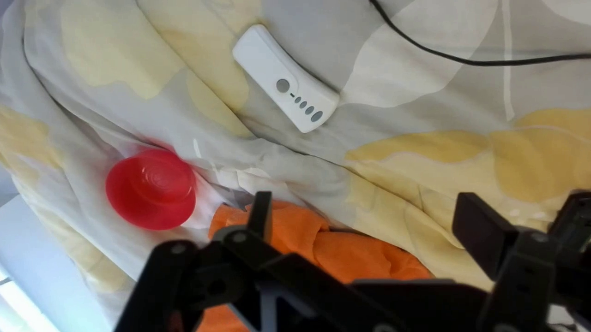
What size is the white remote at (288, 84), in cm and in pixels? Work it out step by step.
Real size: about 13.0 cm
Edge pixels: (239, 39), (327, 120)
Apparent size = sqrt((327 - 239)^2 + (120 - 39)^2) = 120 px
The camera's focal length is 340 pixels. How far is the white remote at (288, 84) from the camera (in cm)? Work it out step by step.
Distance = focal length * real size / apparent size = 340 * 13.0 / 120 = 36.8 cm
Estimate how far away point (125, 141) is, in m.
0.46
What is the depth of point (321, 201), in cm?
45.0
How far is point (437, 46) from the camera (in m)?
0.33
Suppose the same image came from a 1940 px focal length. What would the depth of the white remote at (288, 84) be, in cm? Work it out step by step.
Distance = focal length * real size / apparent size = 1940 * 13.0 / 120 = 210.2 cm
